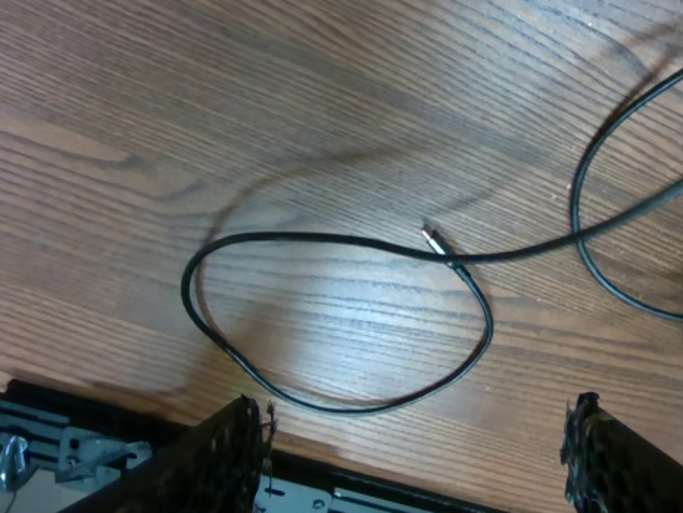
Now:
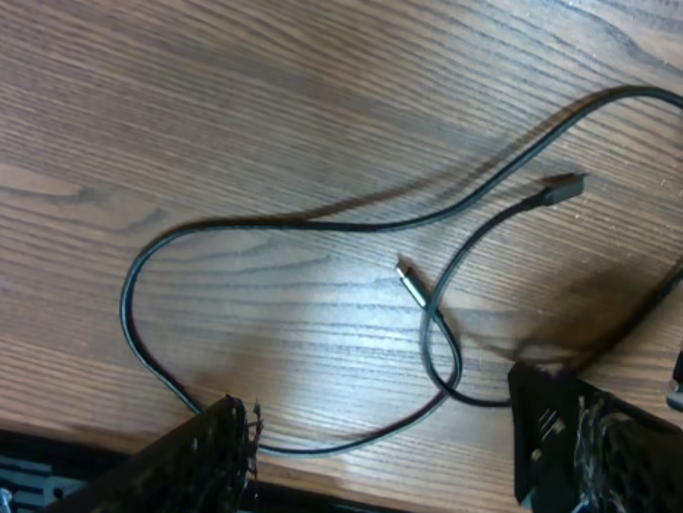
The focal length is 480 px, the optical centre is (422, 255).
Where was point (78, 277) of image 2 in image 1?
[115, 239]
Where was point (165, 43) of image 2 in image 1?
[225, 29]
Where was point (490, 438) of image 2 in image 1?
[483, 416]
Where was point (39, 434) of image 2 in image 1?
[56, 388]
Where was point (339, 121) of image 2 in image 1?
[375, 112]
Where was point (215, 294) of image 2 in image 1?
[243, 263]
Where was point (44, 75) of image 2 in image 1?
[110, 49]
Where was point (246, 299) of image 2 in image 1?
[271, 270]
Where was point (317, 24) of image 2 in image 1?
[364, 23]
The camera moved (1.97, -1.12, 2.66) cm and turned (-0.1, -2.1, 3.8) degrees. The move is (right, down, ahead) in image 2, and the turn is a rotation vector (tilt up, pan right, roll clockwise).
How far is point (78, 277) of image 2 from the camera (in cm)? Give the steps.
Match in image 1: (115, 239)
Lens distortion: small
Corrected for the turn = (115, 239) rotated by (0.1, 2.1, -3.8) degrees = (139, 258)
Parallax in x = 139 − 78 = 61 px
Pixels from centre = 139 − 422 = -283 px
Depth = (focal length × move right − pixels from centre × move ahead) / parallax = (480 × 1.97 − (-283) × 2.66) / 61 = (945.6 − (-752.78)) / 61 = 1698.38 / 61 = 27.8 cm
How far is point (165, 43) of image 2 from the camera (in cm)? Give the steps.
Match in image 1: (225, 29)
Lens distortion: small
Corrected for the turn = (225, 29) rotated by (0.1, 2.1, -3.8) degrees = (231, 44)
Parallax in x = 231 − 165 = 66 px
Pixels from centre = 231 − 422 = -191 px
Depth = (focal length × move right − pixels from centre × move ahead) / parallax = (480 × 1.97 − (-191) × 2.66) / 66 = (945.6 − (-508.06)) / 66 = 1453.66 / 66 = 22.0 cm
